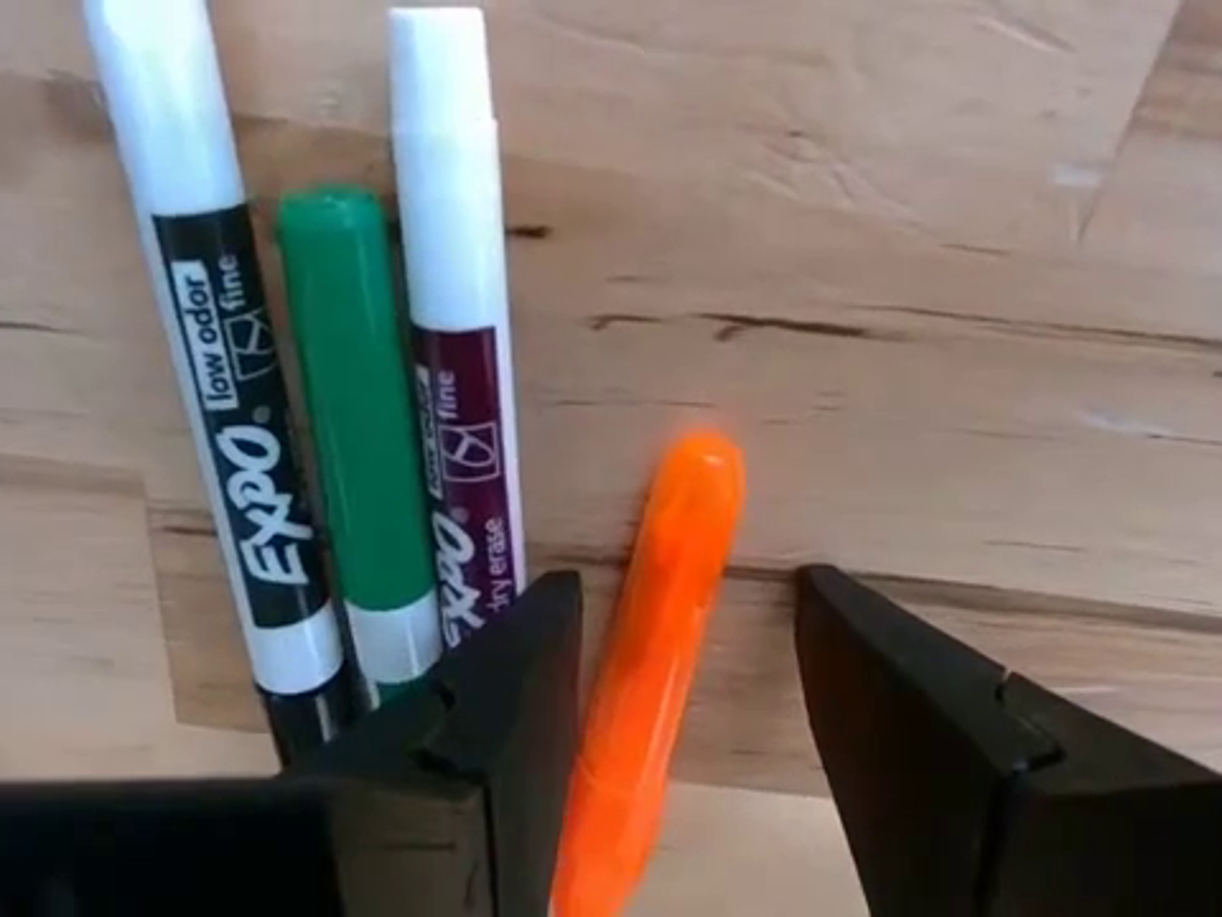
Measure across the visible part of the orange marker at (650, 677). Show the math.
Real size: about 1.2 cm
Opposite edges: (602, 665), (689, 687)
Size in pixels = sqrt((689 - 602)^2 + (687 - 665)^2) = 90 px
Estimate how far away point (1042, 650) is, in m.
0.111
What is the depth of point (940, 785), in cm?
6.8
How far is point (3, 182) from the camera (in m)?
0.079
